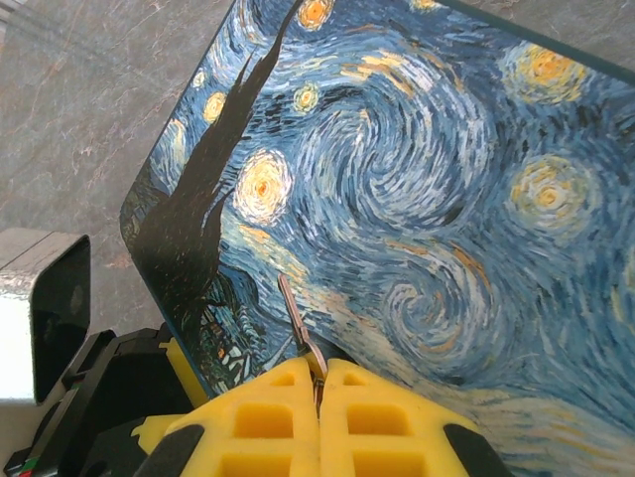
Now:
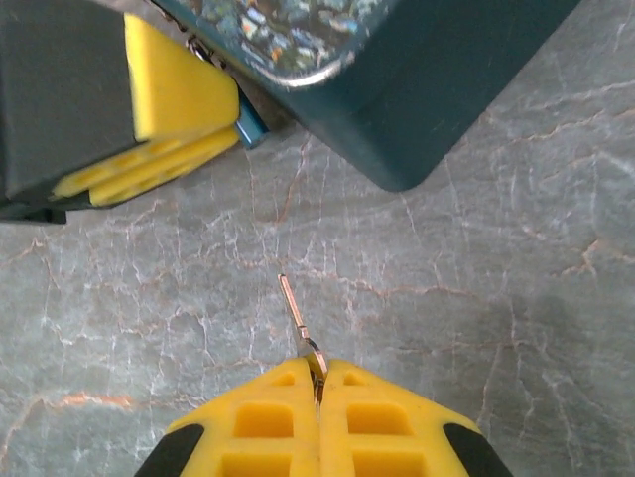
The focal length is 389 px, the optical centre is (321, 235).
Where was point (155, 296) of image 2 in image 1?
out of view
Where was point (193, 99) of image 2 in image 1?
out of view
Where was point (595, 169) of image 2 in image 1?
out of view
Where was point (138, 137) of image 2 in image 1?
out of view
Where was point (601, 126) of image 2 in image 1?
out of view
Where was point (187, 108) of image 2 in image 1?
out of view
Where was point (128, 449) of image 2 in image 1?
out of view
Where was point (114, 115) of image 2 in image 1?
out of view
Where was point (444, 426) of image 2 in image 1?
on the gripper
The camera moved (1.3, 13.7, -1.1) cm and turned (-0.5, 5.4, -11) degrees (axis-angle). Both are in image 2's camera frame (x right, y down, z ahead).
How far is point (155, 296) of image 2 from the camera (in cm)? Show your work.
Match in image 1: out of view, so can't triangulate
Depth by eye ≈ 18.5 cm
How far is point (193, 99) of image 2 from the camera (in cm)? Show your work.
Match in image 1: out of view, so can't triangulate
Depth by eye ≈ 12.0 cm
